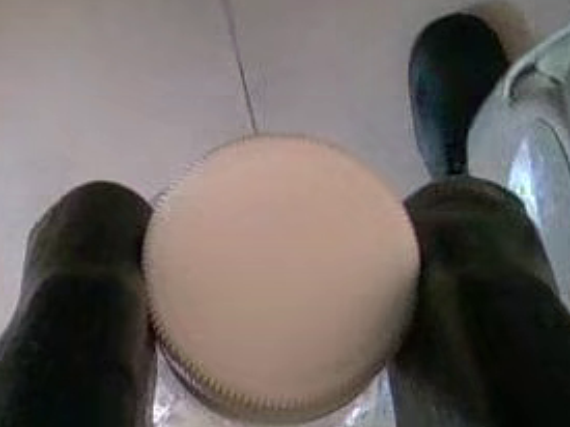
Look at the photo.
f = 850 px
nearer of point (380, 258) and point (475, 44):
point (380, 258)
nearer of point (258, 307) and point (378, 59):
point (258, 307)
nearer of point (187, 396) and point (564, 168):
point (187, 396)
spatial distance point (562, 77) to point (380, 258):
23.6 cm
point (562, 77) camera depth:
29.8 cm
